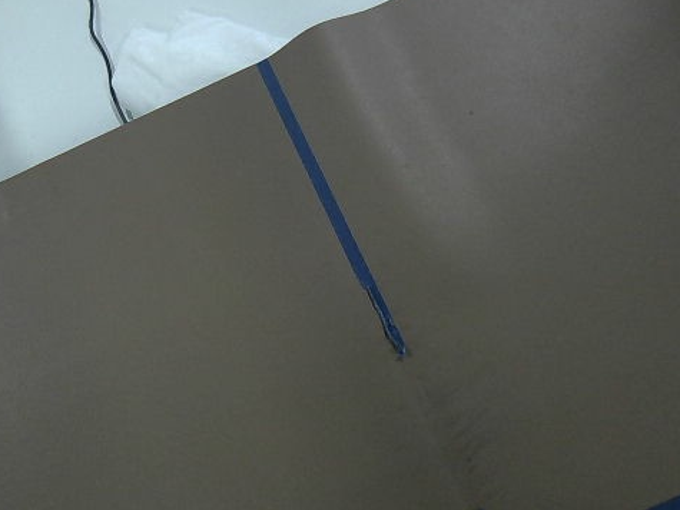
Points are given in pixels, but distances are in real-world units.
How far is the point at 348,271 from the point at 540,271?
0.13 m

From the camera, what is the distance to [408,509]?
1.374 ft

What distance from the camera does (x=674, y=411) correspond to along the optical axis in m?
0.42

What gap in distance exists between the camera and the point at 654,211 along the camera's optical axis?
455 millimetres

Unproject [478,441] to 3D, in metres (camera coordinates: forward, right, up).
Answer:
(0.425, 0.088, -0.118)

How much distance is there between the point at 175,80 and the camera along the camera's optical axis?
2.058 ft

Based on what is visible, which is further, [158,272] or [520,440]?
[158,272]

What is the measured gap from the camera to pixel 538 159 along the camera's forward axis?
475 millimetres

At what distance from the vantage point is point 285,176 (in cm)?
49.4

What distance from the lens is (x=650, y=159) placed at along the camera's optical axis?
46.6 cm

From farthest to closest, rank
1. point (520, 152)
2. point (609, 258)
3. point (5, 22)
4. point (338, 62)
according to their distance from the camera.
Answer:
point (5, 22)
point (338, 62)
point (520, 152)
point (609, 258)

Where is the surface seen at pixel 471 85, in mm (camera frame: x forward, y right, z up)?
(498, 96, 125)

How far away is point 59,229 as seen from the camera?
50.4cm

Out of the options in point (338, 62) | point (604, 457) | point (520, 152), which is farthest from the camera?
point (338, 62)

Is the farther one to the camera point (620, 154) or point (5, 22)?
point (5, 22)

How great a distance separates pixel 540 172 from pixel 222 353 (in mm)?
255

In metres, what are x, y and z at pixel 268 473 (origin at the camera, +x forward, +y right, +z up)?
(0.435, -0.047, -0.144)

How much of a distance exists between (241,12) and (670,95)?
15.76 inches

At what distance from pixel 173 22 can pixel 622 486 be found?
56.9cm

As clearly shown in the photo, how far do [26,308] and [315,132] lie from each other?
0.836ft

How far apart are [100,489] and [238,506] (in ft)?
0.32

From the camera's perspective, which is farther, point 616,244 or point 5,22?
point 5,22

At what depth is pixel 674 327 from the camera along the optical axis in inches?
17.02
